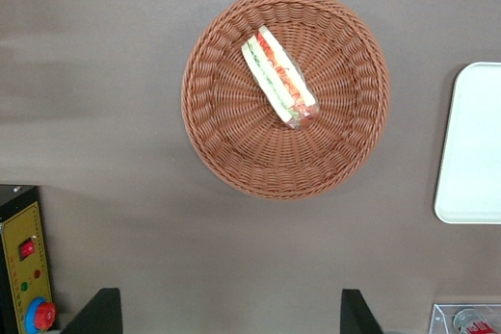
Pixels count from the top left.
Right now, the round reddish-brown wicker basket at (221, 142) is 43.0 cm from the gripper tips.
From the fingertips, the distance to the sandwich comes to 35.6 cm.
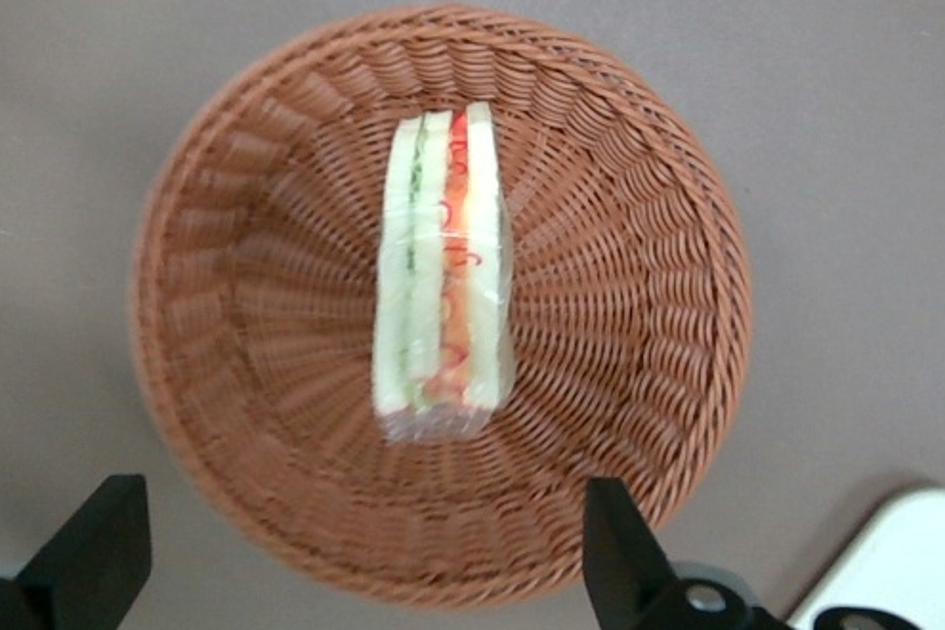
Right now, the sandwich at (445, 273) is 13.7 cm from the gripper tips.
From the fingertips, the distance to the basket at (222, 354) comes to 24.9 cm.
